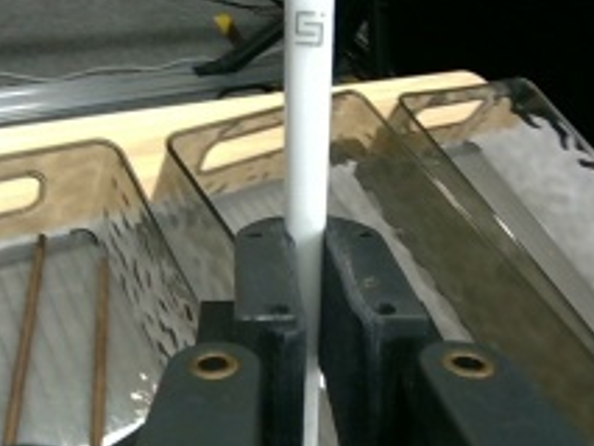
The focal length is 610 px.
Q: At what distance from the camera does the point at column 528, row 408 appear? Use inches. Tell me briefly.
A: The distance between the lens and the point at column 528, row 408 is 2.4 inches.
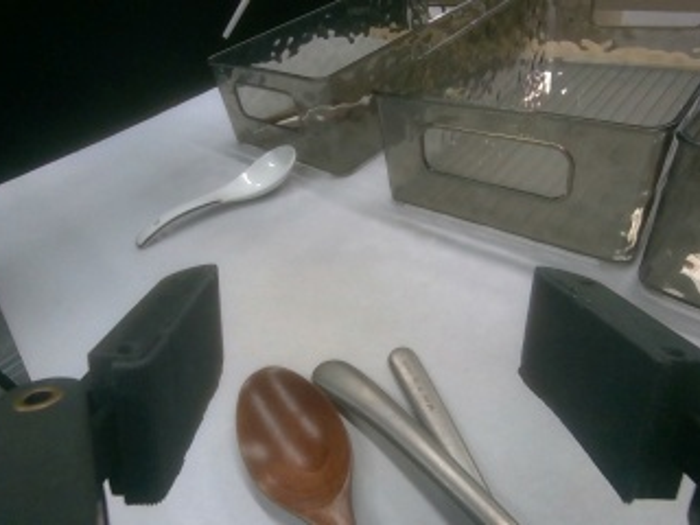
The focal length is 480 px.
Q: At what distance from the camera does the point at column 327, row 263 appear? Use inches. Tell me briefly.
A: The distance between the lens and the point at column 327, row 263 is 11.4 inches.
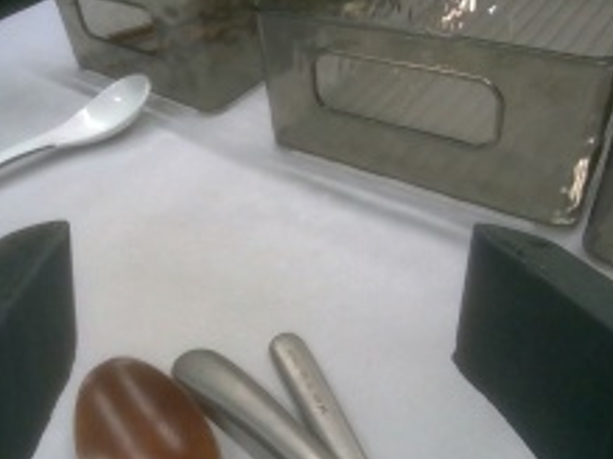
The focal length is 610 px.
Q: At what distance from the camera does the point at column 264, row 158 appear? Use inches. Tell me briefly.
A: The distance between the lens and the point at column 264, row 158 is 12.6 inches.
